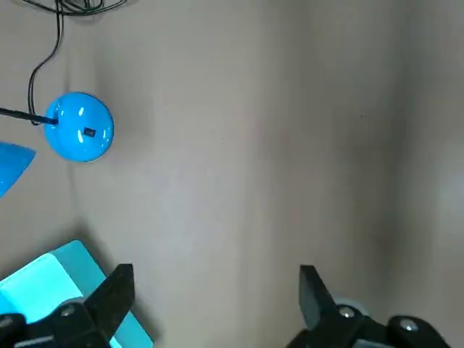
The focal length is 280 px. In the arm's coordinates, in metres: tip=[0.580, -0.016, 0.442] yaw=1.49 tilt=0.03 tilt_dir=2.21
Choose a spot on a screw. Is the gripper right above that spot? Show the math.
Screw: pixel (407, 324)
Where the gripper would land: (228, 179)
Offset right in the picture ~ 0.063 m
Offset up in the picture ~ 0.011 m, ignoring height (the point only appears below the landing spot because of the viewpoint)
Picture right, in the arm's axes = (cos(yaw), sin(yaw)) = (cos(1.49), sin(1.49)) = (0.081, 0.997)
Picture up, in the arm's axes = (-sin(yaw), cos(yaw)) = (-0.997, 0.081)
Move = offset right * picture right + offset up * picture up = 0.063 * (0.081, 0.997) + 0.011 * (-0.997, 0.081) = (-0.006, 0.064) m
Target = tip + move = (0.580, -0.016) + (-0.006, 0.064) = (0.574, 0.048) m
Length of the move = sqrt((-0.006)**2 + 0.064**2) = 0.064 m
Lined up (within 0.02 m)? 0.064 >= 0.02, so no
